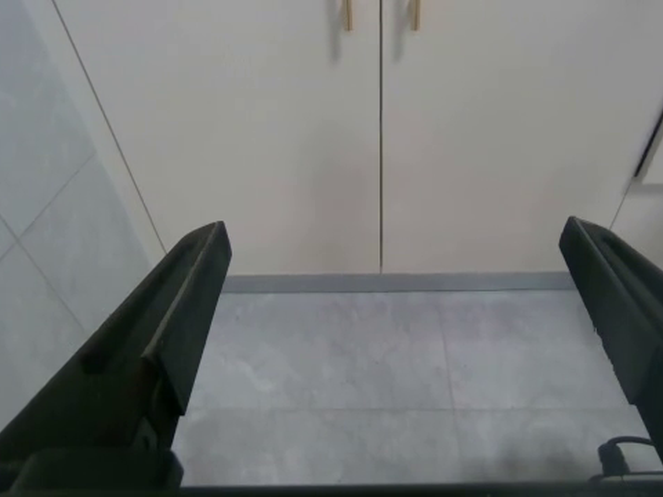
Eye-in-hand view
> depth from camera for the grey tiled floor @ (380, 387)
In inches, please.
Around 31.2 in
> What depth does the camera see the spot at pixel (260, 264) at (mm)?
Around 859 mm
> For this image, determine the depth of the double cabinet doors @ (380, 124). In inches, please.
Around 25.4 in
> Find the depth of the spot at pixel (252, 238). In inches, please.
Around 32.0 in
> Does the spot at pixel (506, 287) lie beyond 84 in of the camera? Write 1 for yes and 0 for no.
0
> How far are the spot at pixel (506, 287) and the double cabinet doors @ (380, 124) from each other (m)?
Around 0.501 m
